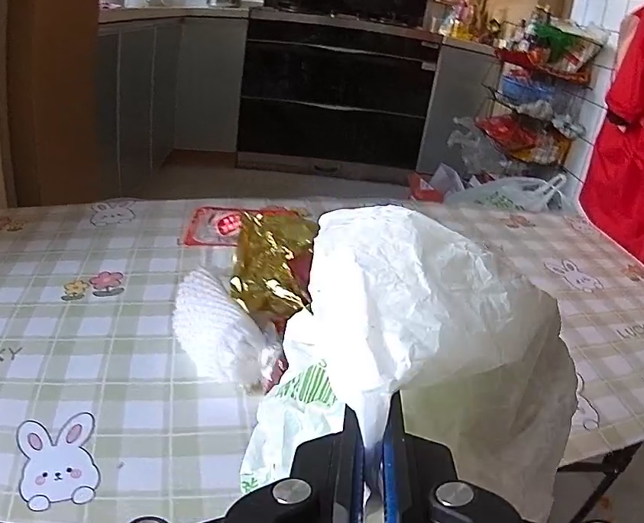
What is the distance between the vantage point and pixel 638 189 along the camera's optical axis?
0.973 m

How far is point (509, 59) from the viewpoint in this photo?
1.641 m

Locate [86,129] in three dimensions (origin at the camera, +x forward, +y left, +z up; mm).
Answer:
(1027, 586, 326)

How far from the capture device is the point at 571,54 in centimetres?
145.8

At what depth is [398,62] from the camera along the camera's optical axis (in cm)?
205.1

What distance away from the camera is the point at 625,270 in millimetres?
714

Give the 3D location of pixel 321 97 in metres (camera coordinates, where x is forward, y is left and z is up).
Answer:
(2.143, 0.014, 0.779)

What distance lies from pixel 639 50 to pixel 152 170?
184.0 cm

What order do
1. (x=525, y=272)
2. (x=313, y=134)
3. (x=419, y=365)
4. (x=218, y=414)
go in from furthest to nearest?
(x=313, y=134) → (x=525, y=272) → (x=218, y=414) → (x=419, y=365)

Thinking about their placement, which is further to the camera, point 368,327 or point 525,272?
point 525,272

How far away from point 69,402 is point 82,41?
34.95 inches

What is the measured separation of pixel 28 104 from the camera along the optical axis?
2.480 feet

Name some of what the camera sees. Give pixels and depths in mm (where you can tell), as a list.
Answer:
- white foam net (209, 318)
- crumpled white plastic bag (435, 306): 118 mm
- rack (534, 108): 1541 mm

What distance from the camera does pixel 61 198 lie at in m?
0.951

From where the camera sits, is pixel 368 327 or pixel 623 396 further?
pixel 623 396

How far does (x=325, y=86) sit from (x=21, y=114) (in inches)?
62.14

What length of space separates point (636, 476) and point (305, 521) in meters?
1.206

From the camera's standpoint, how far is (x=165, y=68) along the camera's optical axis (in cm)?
184.7
